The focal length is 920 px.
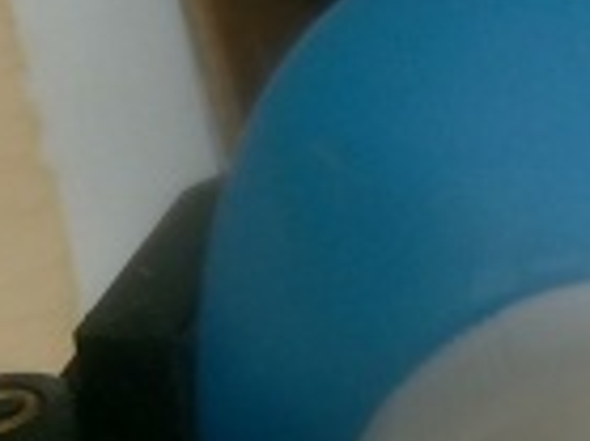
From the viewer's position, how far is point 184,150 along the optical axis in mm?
362

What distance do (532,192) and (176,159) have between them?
0.964 ft

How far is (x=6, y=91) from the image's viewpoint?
0.389 metres

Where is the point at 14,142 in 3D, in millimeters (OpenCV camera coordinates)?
(-111, -32, 392)

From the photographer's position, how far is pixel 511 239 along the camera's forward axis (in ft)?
0.251

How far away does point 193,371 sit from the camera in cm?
9.3

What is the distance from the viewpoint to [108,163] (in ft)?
1.223

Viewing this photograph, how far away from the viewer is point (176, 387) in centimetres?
9.1

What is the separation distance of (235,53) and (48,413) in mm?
107

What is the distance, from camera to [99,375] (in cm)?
9.3

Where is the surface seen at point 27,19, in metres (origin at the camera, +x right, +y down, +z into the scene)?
(-0.102, -0.079, 0.374)

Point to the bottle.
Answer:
[558,298]

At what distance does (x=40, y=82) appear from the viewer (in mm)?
376
